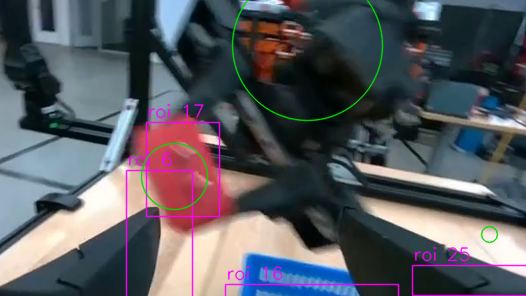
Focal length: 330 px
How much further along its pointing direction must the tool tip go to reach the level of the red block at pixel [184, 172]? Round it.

around 4 cm

